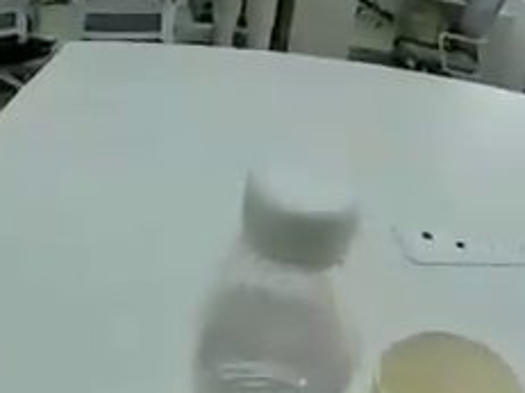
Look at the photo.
<question>how wide would u say the pale round lid is
Use cm. Roughly is fine. Say it as you would aloud.</question>
<answer>Three centimetres.</answer>
<question>Now determine: the pale round lid or the paper cup @ (437, 380), which is farther from the camera?</question>
<answer>The paper cup.</answer>
